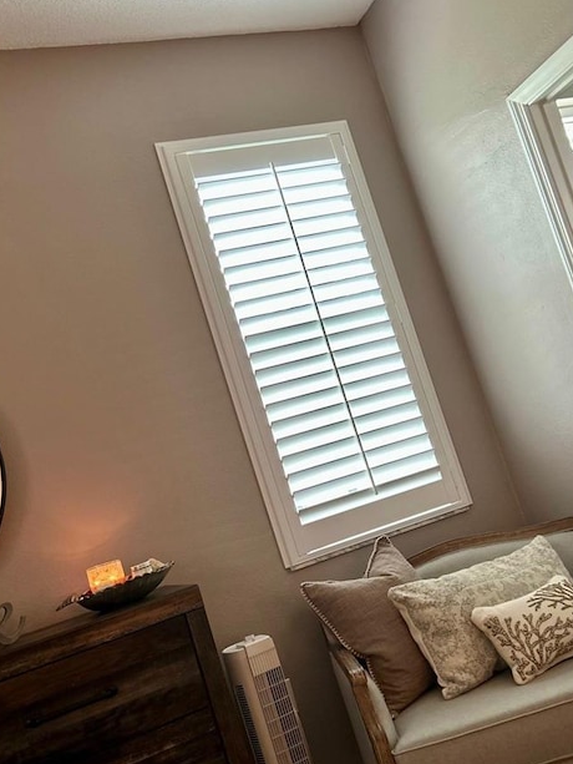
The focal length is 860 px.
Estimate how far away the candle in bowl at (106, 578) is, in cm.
272.7
